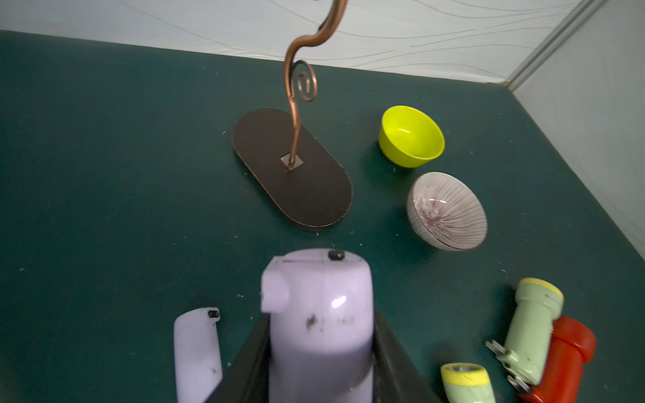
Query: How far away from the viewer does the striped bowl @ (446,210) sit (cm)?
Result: Approximately 35.0 cm.
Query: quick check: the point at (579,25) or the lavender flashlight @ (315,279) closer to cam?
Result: The closer one is the lavender flashlight @ (315,279).
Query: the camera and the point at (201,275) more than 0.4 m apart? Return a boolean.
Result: false
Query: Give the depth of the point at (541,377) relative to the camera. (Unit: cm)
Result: That's 25.6 cm.
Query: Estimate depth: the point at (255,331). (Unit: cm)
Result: It's roughly 8.2 cm from the lens.
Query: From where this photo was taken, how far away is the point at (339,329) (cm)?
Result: The camera is 7.0 cm from the point at (339,329).
